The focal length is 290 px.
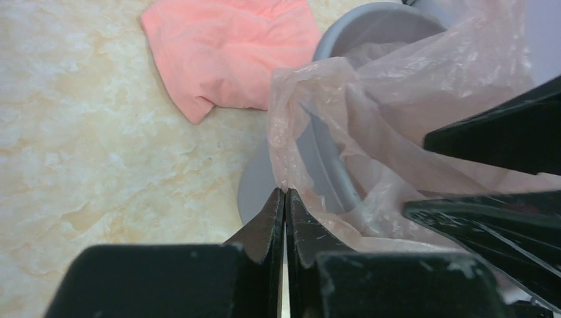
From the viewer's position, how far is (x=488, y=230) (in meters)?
0.128

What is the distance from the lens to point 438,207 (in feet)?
0.451

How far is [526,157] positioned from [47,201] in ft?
1.427

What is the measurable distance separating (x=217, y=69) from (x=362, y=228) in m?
0.353

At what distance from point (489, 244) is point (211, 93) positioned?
370mm

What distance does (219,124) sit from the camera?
0.438 m

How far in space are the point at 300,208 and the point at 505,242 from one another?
0.094 m

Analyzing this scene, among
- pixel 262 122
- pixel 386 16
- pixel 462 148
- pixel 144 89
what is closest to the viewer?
pixel 462 148

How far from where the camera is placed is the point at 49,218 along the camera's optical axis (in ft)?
1.031

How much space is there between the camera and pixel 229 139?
1.435ft

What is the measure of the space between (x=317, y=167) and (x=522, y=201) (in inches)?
3.54

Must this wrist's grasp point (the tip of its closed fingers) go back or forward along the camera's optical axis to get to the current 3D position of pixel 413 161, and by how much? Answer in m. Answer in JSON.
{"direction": "forward", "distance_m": 0.035}

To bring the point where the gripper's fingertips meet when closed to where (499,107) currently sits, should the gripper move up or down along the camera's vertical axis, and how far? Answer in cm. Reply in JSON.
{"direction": "up", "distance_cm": 4.6}

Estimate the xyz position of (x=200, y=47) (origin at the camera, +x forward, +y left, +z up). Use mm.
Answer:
(437, 131, 171)

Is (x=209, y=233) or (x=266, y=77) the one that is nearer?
(x=209, y=233)

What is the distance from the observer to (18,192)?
311 millimetres

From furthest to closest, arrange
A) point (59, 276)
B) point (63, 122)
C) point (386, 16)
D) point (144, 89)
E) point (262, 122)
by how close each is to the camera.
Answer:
point (262, 122)
point (144, 89)
point (63, 122)
point (59, 276)
point (386, 16)

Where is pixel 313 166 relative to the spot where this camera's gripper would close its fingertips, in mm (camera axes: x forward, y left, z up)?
(10, -16, 15)

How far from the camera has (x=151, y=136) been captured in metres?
0.390

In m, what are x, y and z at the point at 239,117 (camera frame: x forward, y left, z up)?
(0.457, 0.074, 0.066)

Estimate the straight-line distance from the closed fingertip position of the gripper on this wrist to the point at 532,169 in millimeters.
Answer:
138

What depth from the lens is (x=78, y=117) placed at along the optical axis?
1.179 ft

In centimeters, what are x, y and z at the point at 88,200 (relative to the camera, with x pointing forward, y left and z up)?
(33.6, 23.3, -4.9)

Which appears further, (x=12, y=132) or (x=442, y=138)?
(x=12, y=132)

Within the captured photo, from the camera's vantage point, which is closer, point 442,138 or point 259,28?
point 442,138

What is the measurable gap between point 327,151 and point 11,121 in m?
0.383

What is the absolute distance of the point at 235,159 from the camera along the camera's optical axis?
0.431m
